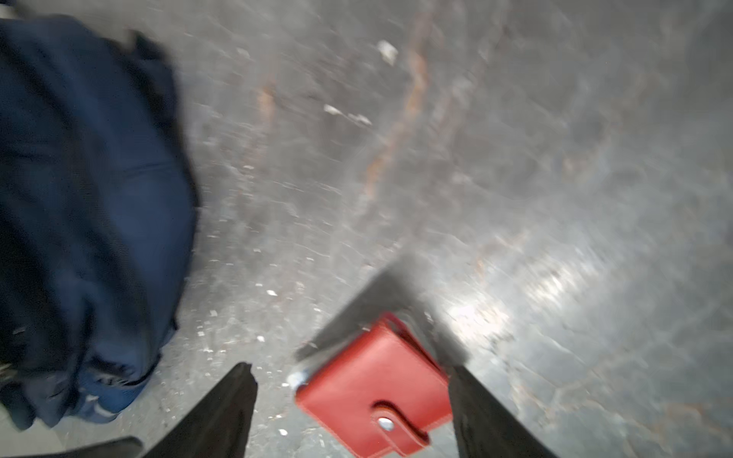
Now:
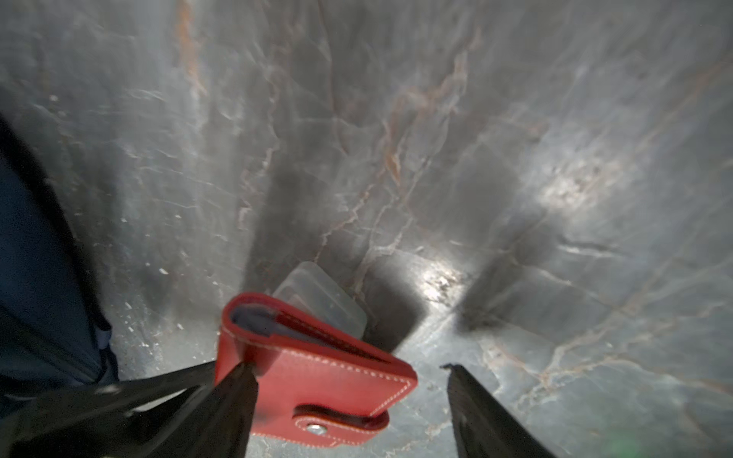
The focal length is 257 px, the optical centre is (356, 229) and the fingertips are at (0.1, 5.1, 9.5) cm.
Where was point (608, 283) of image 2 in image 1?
[587, 353]
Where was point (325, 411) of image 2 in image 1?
[396, 410]
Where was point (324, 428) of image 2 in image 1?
[393, 424]
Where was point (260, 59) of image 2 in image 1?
[416, 196]
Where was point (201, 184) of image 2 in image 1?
[341, 245]
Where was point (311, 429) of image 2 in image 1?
[383, 423]
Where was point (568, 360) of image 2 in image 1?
[563, 399]
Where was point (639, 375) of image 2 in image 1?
[602, 414]
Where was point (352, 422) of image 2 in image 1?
[411, 428]
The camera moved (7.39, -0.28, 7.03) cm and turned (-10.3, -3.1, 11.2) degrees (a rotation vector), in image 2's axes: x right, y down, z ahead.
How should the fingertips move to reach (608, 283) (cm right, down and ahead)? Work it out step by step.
Same point in image 1: (587, 353)
Lens distortion: small, but non-square pixels can throw off triangulation
Estimated depth ≈ 7.9 cm
Right of the camera ≈ 7.8 cm
Down from the camera ≈ 1.5 cm
Offset = (right, down, depth) − fingertips = (7.8, 1.5, 7.9) − (0.1, 5.1, 9.5) = (7.7, -3.6, -1.6) cm
Between the fingers? no
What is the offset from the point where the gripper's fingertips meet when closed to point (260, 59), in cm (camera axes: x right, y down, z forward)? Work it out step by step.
Same point in image 1: (416, 196)
Lens distortion: small
With the camera's turn undone = (416, 196) rotated by (10.3, 3.1, -11.2) degrees = (421, 134)
Parallax in x = 421 − 260 = 161 px
Pixels from centre = 421 − 356 = 65 px
Depth = (focal length × move right − pixels from centre × move ahead) ÷ parallax = (257 × 7.39 − 65 × 7.03) ÷ 161 = (1899.23 − 456.95) ÷ 161 = 1442.28 ÷ 161 = 9.0 cm
Right of the camera ≈ -3.3 cm
Down from the camera ≈ -5.5 cm
Offset = (right, down, depth) − fingertips = (-3.3, -5.5, 9.0) − (0.1, 5.1, 9.5) = (-3.4, -10.6, -0.5) cm
Between the fingers? no
